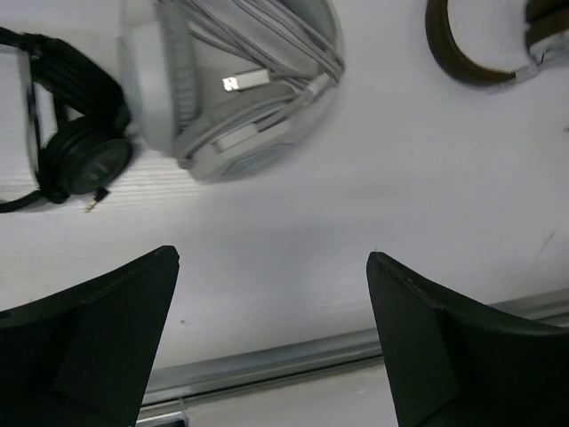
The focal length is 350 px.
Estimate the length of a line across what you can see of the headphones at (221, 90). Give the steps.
Physical size ≈ 17.8 cm
Edges: (124, 90), (336, 90)
Apparent size = 336 - 124 = 212 px
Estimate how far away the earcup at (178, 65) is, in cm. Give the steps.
Physical size ≈ 2.1 cm
Edges: (168, 67), (196, 62)
Apparent size = √((196 - 168)² + (67 - 62)²) = 28 px
Distance from the camera = focal length · physical size / apparent size = 350 · 2.1 / 28 = 26.2 cm
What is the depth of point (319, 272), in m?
0.382
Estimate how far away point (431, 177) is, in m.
0.405
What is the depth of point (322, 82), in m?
0.281
